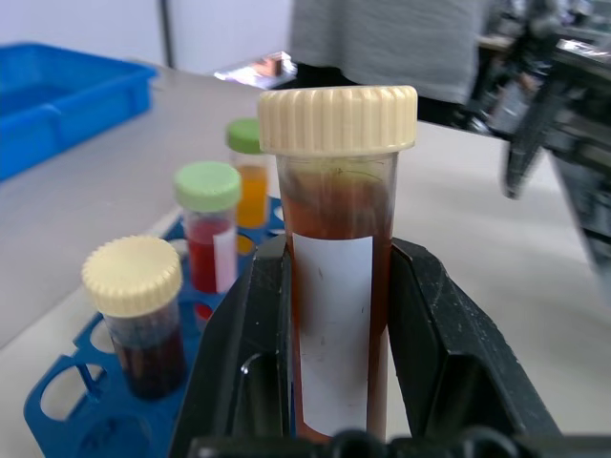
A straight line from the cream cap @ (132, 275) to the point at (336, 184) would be 9.4 cm long.
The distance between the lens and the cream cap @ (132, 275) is 13.3 cm.
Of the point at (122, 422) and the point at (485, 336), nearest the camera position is the point at (485, 336).
